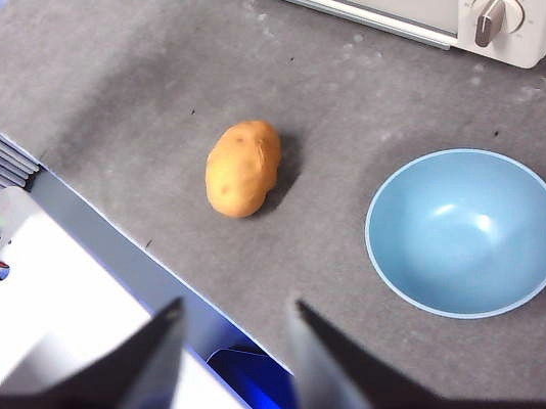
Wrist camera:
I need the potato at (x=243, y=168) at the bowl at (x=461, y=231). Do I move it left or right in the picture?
Right.
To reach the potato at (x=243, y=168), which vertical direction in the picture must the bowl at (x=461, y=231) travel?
Up.
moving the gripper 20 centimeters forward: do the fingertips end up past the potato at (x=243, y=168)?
No.
